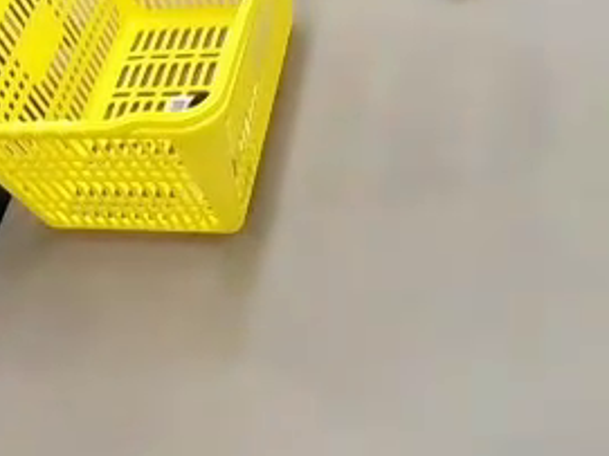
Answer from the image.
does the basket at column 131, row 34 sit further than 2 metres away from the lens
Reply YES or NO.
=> NO
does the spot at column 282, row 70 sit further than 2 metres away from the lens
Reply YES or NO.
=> NO
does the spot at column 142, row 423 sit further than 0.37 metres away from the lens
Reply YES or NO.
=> YES
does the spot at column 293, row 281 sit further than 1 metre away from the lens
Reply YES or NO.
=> NO
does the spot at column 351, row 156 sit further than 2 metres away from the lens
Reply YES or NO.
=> NO
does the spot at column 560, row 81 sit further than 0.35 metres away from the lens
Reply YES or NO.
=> YES
